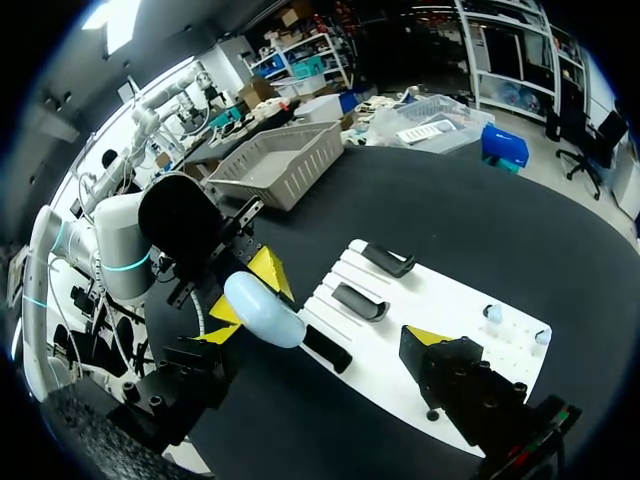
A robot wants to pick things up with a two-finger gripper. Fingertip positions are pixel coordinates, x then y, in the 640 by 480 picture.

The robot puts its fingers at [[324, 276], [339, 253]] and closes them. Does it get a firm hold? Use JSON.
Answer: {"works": false, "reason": "misses"}

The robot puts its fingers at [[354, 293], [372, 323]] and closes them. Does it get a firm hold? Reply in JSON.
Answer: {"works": false, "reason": "too_narrow"}

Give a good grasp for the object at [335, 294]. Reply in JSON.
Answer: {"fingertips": [[352, 324], [373, 292]]}

